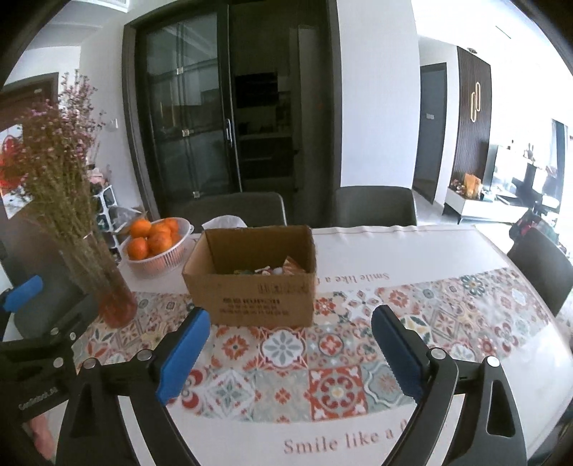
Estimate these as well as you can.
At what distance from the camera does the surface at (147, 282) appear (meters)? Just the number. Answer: 0.550
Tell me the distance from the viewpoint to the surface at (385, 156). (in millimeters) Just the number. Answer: 1381
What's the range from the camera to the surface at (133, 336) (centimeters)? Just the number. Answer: 39.3
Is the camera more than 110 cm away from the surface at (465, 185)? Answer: yes
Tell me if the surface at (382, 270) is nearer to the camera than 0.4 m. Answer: no
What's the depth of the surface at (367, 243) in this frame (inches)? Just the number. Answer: 26.5
